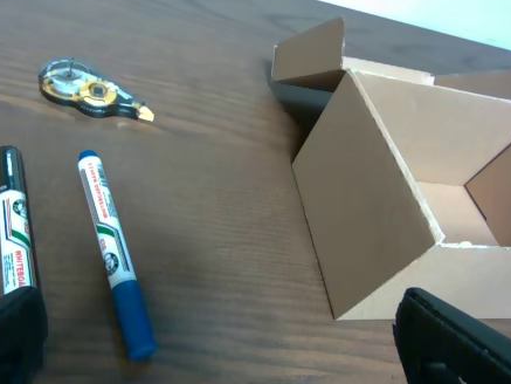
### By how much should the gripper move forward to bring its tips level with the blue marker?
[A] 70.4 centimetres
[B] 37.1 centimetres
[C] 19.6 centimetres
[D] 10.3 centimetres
[D] 10.3 centimetres

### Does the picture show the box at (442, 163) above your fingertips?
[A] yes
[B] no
[A] yes

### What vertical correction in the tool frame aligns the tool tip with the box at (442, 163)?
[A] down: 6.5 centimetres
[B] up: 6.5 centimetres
[A] down: 6.5 centimetres

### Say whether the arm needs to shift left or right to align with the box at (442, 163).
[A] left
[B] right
[B] right

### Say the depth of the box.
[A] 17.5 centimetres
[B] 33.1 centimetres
[B] 33.1 centimetres

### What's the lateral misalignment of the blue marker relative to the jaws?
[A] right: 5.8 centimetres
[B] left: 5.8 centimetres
[B] left: 5.8 centimetres

